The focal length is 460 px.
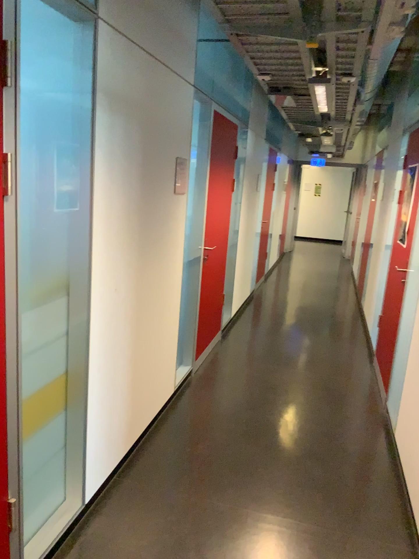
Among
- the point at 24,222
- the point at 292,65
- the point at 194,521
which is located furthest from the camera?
the point at 292,65

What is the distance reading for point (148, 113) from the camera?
2.31 metres

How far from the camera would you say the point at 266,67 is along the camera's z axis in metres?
2.93

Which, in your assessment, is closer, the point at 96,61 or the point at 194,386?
the point at 96,61

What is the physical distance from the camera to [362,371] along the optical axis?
4.22 metres

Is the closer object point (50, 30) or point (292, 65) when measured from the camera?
point (50, 30)

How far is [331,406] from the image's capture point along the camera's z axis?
347 centimetres

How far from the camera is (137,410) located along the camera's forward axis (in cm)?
271

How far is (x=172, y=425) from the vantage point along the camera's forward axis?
3043 millimetres

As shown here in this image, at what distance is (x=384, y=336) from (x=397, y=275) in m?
0.52

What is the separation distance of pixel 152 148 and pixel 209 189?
1.50 meters

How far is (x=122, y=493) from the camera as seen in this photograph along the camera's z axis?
2.35 m

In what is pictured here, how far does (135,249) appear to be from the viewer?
7.83ft

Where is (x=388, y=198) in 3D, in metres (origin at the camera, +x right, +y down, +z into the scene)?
(1.73, -0.72, 4.47)

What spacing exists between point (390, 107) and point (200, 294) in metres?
2.67

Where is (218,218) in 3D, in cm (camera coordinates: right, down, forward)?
(9, -50, 424)

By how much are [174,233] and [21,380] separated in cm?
158

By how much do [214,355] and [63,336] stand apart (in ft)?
8.15

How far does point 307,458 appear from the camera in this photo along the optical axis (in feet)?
9.08

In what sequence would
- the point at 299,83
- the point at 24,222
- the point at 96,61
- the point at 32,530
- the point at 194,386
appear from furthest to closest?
the point at 194,386 → the point at 299,83 → the point at 32,530 → the point at 96,61 → the point at 24,222

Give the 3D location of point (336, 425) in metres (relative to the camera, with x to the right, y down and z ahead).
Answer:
(0.87, 1.04, 3.18)

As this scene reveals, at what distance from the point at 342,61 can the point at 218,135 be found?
145cm

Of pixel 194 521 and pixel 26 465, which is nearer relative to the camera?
pixel 26 465
